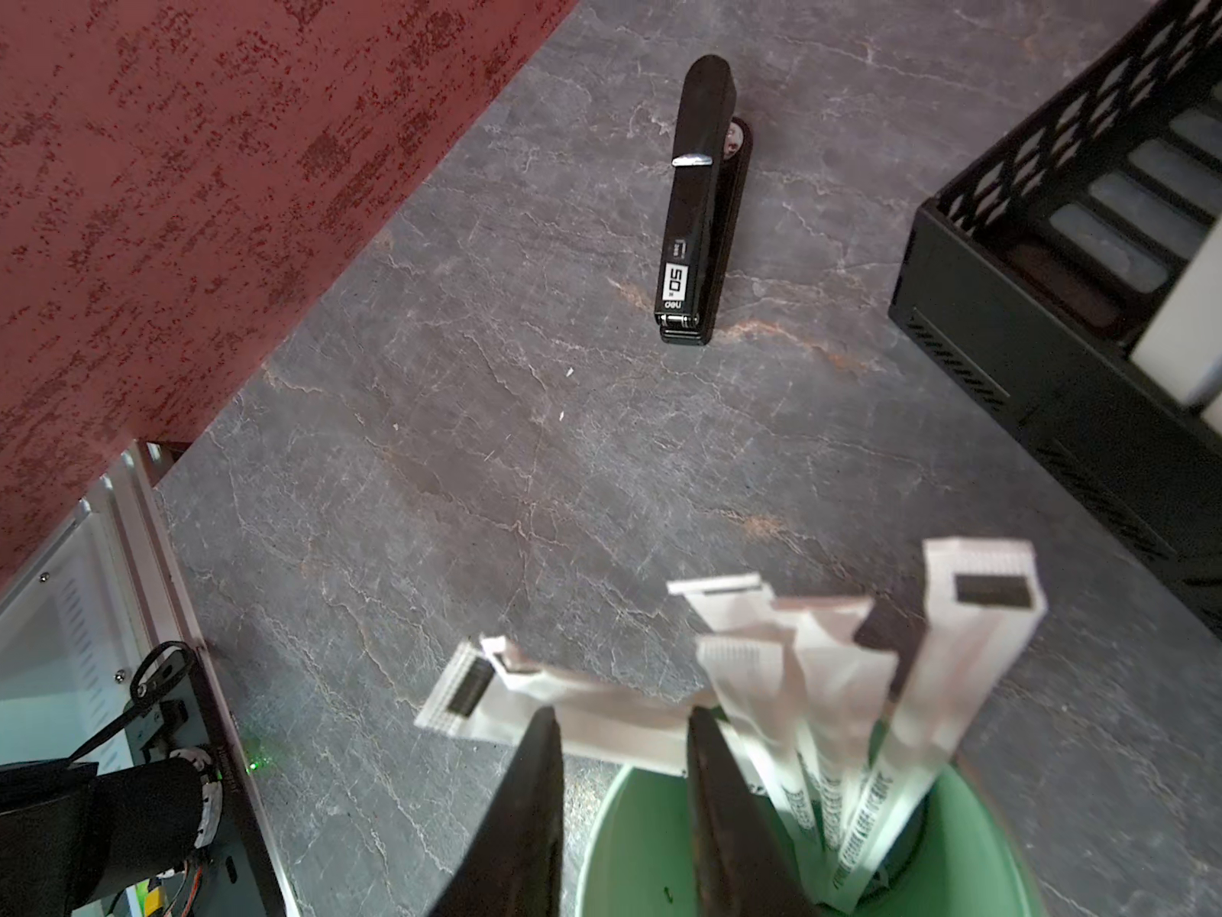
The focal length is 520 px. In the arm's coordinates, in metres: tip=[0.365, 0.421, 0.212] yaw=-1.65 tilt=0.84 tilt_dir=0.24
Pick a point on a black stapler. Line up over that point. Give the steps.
Black stapler: at (710, 135)
Going straight down, the gripper lands at: (659, 726)
Gap right in the image: about 0.003 m
Gap up in the image: about 0.267 m
Image right, in the arm's axes = (cos(yaw), sin(yaw)) = (cos(-1.65), sin(-1.65)) = (-0.079, -0.997)
Image up, in the arm's axes = (-sin(yaw), cos(yaw)) = (0.997, -0.079)
Move = gap right * image right + gap up * image up = 0.003 * (-0.079, -0.997) + 0.267 * (0.997, -0.079) = (0.266, -0.024) m
Goal = tip + move = (0.365, 0.421) + (0.266, -0.024) = (0.631, 0.397) m
Length of the move = sqrt(0.266^2 + (-0.024)^2) = 0.267 m
Lined up already (within 0.02 m)? 0.267 >= 0.02, so no
